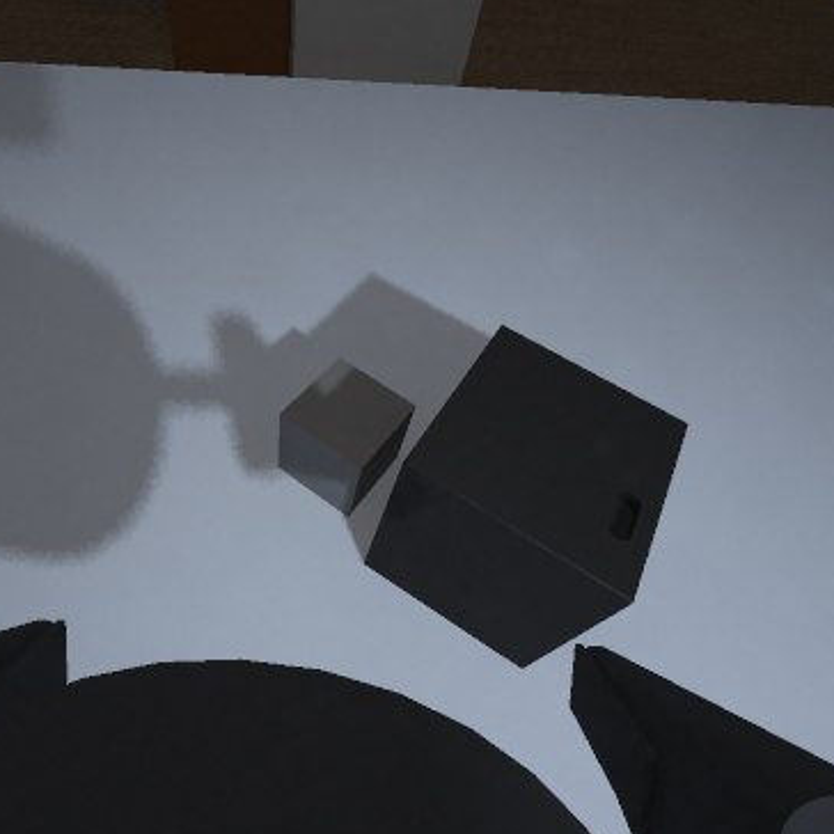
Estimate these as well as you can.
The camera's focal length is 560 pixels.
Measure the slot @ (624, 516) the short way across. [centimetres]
0.7
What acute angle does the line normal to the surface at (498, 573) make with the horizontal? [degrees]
0
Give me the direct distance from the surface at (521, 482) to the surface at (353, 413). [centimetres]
7.7
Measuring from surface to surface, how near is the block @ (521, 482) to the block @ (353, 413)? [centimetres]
1.4
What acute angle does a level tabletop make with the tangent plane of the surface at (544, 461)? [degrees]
0
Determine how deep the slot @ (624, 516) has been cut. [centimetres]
0.5
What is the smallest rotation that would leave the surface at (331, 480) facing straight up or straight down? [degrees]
90
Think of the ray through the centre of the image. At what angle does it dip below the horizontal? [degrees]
51
